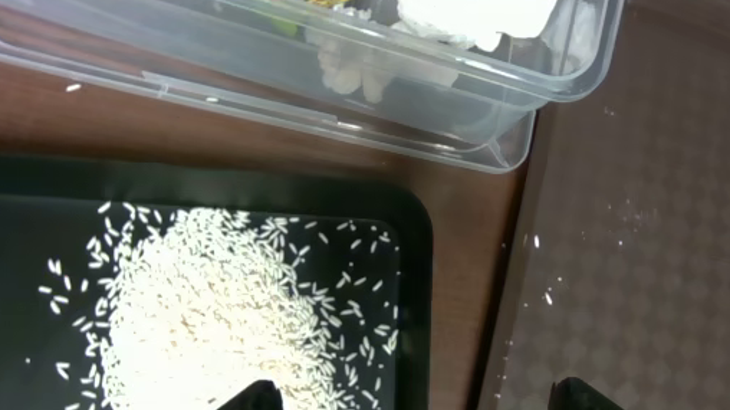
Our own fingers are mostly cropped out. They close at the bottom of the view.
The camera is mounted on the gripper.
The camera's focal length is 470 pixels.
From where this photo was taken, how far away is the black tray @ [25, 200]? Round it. 23 centimeters
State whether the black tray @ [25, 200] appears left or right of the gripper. Left
